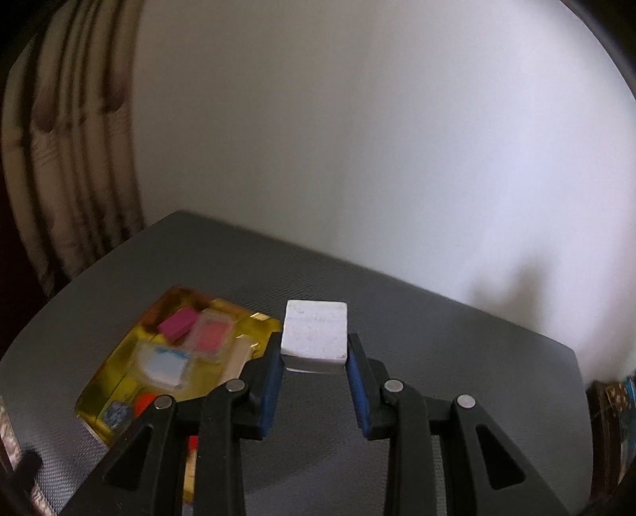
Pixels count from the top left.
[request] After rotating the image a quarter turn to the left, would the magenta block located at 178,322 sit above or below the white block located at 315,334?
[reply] below
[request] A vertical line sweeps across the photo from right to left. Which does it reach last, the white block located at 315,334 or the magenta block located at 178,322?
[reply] the magenta block
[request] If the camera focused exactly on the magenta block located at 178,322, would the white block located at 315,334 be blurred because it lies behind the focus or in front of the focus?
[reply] in front of the focus
